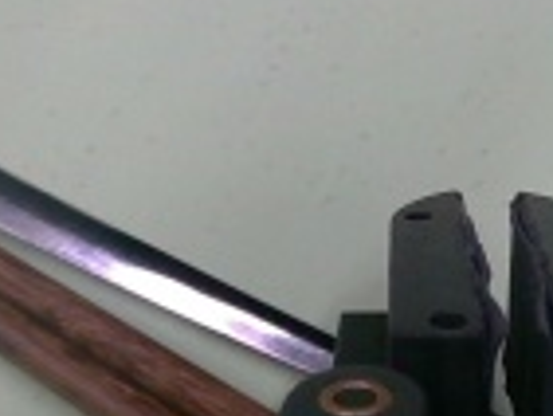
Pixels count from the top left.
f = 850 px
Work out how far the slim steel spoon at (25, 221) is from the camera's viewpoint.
Roughly 136 mm

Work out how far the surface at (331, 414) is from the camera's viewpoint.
Roughly 72 mm

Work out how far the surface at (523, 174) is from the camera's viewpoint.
Roughly 126 mm

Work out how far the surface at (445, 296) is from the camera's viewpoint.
Roughly 85 mm

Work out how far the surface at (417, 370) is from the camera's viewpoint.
Roughly 79 mm

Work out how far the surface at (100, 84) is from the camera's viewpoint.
Roughly 146 mm

